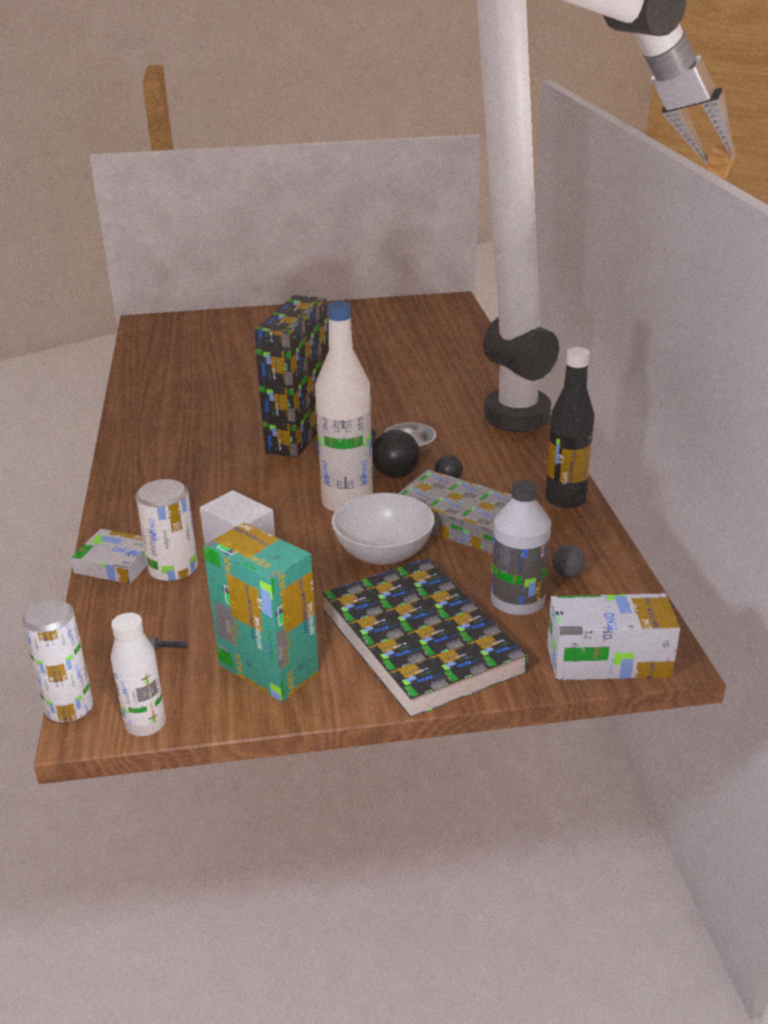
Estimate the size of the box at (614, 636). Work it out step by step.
Real size ≈ 14.4 cm
Edges: (548, 638), (678, 635)
Size in the image = sqrt((678 - 548)^2 + (638 - 635)^2) = 130 px
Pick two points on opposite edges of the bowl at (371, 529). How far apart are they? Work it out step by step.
Real size ≈ 13.1 cm
Edges: (334, 529), (431, 529)
Size in the image = 431 - 334 = 97 px
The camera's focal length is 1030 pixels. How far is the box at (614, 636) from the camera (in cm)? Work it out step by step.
Distance = focal length * real size / size in the image = 1030 * 14.4 / 130 = 114.1 cm
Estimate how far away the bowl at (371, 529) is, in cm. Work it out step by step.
Distance = focal length * real size / size in the image = 1030 * 13.1 / 97 = 139.1 cm
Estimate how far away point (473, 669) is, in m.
1.16
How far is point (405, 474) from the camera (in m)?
1.56
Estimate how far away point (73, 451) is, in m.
3.08
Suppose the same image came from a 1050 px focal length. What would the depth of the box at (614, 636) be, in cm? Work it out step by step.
Distance = focal length * real size / size in the image = 1050 * 14.4 / 130 = 116.3 cm
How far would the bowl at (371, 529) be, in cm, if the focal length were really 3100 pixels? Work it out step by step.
Distance = focal length * real size / size in the image = 3100 * 13.1 / 97 = 418.7 cm
